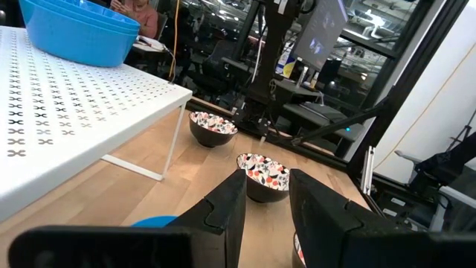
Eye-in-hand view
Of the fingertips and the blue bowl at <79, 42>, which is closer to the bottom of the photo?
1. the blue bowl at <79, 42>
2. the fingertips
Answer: 2
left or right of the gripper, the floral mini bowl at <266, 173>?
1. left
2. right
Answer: 2
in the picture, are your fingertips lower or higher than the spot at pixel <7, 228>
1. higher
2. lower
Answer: 1
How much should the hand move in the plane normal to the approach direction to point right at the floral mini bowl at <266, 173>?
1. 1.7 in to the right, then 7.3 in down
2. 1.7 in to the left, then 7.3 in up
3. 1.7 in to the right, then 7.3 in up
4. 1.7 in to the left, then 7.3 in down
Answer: 1
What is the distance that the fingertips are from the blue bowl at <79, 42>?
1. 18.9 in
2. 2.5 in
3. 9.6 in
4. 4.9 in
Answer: 3
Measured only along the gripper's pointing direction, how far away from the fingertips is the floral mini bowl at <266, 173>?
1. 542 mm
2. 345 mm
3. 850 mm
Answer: 2
